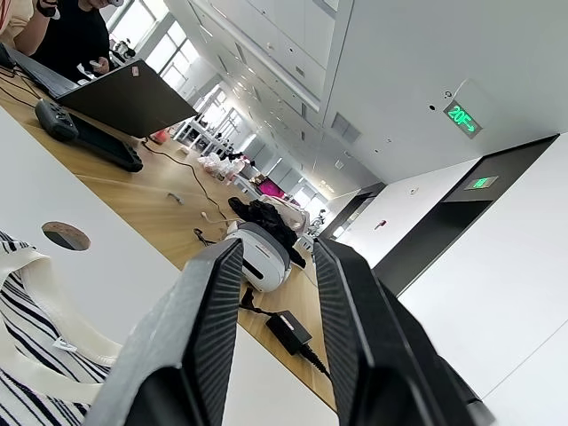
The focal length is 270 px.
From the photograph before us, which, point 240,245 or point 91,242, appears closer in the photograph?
point 240,245

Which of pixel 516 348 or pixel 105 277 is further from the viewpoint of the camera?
pixel 516 348

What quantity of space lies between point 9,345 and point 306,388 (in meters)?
0.376

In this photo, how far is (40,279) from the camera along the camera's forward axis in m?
0.238

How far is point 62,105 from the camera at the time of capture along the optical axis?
0.660 m

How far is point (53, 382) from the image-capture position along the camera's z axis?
0.595 ft

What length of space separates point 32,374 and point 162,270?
0.749 ft

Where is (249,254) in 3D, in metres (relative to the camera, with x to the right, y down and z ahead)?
(-0.069, 0.053, 0.574)

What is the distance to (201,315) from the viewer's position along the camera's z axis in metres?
0.061

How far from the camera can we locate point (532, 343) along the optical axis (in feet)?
3.783

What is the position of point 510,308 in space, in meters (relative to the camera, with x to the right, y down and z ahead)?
(1.167, 0.403, 1.371)

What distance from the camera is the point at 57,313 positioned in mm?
222

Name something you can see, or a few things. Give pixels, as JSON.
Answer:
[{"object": "green lit sign", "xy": [462, 117]}]

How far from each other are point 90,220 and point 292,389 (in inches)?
14.66

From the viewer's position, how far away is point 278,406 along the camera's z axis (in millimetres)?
342

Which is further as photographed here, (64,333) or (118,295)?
(118,295)

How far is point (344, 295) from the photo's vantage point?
6.6 cm

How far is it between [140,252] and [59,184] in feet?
0.493
